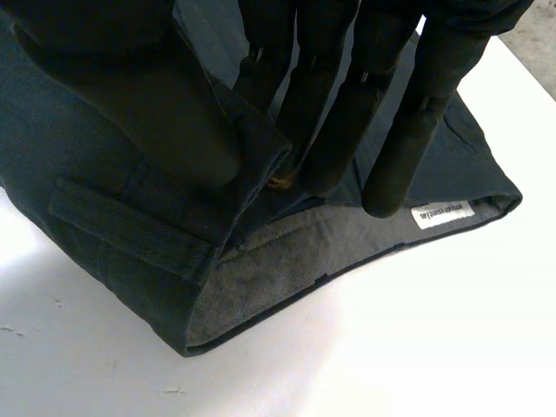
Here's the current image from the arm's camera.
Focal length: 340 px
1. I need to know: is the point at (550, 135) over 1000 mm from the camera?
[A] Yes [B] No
[B]
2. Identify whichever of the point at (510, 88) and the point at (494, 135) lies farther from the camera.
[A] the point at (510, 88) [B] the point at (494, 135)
[A]
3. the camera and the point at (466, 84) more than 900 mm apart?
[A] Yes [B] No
[B]
